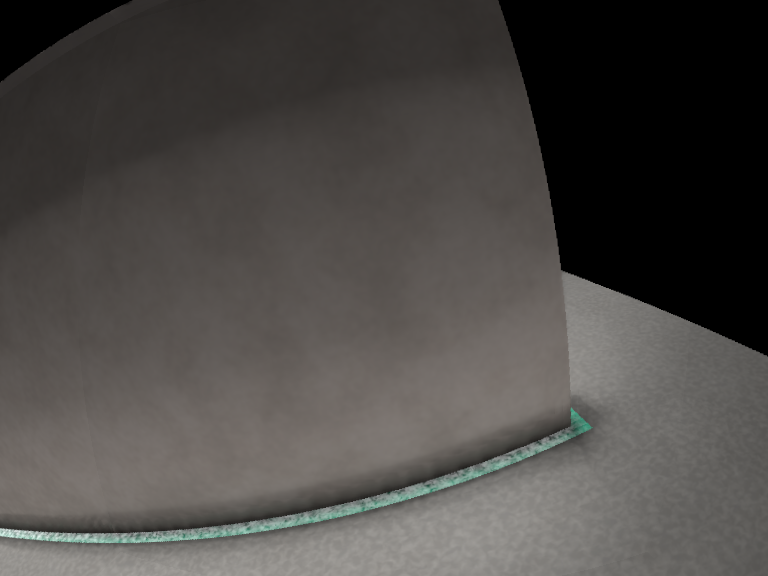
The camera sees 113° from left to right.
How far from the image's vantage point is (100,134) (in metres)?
1.38

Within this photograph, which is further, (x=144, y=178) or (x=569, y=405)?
(x=569, y=405)

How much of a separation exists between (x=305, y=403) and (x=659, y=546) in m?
1.81

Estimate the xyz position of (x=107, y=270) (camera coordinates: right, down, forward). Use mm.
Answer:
(-1317, -83, 1537)

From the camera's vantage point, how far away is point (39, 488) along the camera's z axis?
1.74 m

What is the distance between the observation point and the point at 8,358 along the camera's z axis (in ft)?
5.01

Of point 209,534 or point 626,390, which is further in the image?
point 626,390

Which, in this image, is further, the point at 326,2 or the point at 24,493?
the point at 24,493

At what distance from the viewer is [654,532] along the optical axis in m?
1.21

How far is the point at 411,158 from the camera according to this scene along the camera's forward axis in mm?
1625

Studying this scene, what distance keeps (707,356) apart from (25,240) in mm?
4401

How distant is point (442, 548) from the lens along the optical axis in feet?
5.12

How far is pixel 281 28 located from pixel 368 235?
1.02 metres

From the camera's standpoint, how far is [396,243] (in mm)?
1704

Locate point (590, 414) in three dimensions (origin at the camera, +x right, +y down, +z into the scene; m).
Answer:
(1.310, 0.802, 2.150)

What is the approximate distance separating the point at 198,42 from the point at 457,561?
2620 millimetres

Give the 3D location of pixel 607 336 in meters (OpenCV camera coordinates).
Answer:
(1.916, 0.416, 2.955)

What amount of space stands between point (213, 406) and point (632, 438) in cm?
229.8

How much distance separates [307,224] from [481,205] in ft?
2.57

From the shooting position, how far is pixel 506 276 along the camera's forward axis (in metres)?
1.81

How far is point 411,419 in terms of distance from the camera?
6.323 ft
